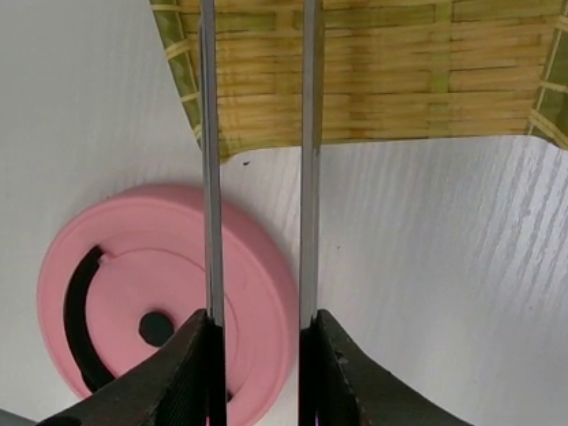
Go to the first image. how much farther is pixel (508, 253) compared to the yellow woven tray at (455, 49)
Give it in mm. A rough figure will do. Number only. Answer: 34
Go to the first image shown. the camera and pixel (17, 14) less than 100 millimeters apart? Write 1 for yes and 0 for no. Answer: 0
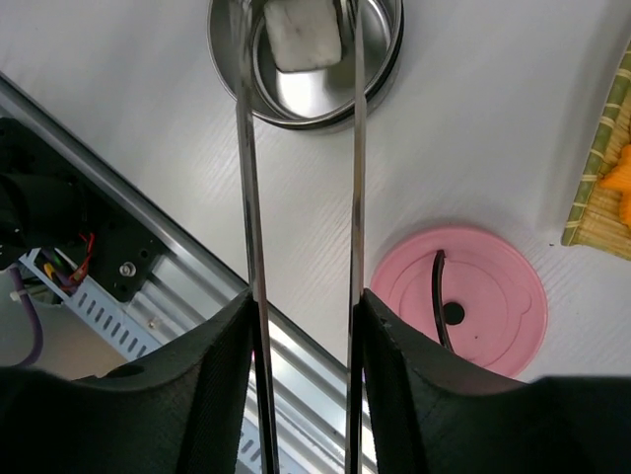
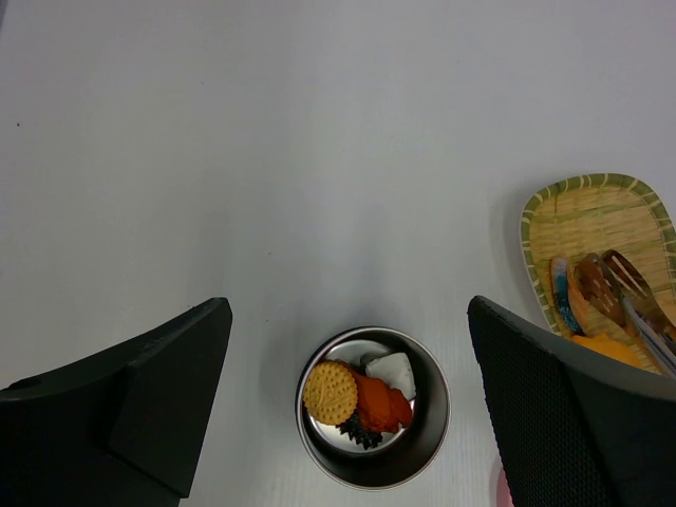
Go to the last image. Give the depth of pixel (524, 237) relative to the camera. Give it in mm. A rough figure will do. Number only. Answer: 384
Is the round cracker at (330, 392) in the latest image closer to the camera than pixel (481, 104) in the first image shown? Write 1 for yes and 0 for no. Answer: 0
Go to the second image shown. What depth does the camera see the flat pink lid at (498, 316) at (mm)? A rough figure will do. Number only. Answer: 266
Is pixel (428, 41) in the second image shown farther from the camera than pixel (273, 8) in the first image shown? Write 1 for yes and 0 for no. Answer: 1
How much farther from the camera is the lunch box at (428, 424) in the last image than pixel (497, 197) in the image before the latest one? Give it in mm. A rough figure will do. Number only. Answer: 67
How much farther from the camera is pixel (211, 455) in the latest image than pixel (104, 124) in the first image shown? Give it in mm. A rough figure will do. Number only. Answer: 108
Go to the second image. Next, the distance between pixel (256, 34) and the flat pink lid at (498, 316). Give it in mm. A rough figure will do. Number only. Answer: 266
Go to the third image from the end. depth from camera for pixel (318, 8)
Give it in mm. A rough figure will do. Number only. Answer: 186
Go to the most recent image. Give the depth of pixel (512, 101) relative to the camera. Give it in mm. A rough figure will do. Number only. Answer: 448
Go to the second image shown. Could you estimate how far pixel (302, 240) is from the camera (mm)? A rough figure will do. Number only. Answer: 310
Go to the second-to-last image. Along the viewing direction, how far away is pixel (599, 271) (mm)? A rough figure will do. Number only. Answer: 261
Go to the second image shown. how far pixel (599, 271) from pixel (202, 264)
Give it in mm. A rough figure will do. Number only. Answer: 300
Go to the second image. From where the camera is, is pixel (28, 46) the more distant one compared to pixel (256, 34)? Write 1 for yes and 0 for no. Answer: 1
